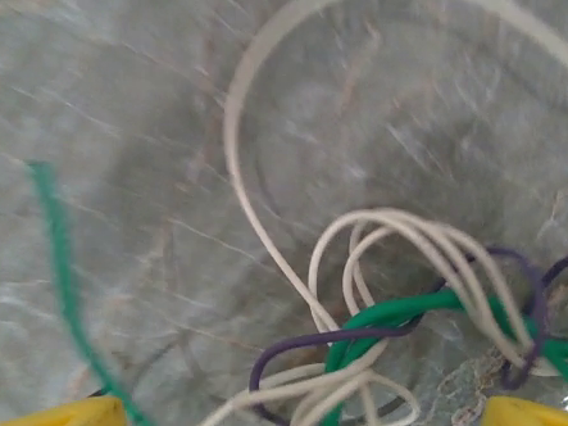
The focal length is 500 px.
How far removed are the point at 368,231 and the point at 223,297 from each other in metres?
0.041

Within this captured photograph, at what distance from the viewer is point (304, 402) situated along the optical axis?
0.122 metres

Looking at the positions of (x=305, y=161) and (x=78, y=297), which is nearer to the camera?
(x=305, y=161)

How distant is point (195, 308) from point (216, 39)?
0.221 feet

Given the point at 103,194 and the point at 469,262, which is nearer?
the point at 469,262

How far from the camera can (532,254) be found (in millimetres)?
107

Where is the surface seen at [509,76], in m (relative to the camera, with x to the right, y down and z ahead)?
(0.048, -0.029, 0.106)

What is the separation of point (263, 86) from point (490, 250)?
0.065 meters

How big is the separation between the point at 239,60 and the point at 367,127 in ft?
0.115

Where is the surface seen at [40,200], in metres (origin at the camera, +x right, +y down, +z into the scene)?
(-0.067, -0.003, 0.141)

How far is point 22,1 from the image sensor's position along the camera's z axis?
0.451 ft

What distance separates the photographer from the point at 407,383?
116mm

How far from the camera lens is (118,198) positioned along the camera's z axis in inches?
5.27

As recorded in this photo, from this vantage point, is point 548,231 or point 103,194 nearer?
point 548,231

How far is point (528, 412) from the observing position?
8.0cm

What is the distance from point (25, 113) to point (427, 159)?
4.25 inches

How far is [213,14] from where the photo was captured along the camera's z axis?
12.3 centimetres

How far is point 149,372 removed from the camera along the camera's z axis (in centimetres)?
13.5

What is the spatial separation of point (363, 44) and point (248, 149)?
0.119 ft

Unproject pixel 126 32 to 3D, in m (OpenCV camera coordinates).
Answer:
(-0.040, -0.046, 0.130)

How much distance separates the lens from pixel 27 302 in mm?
145
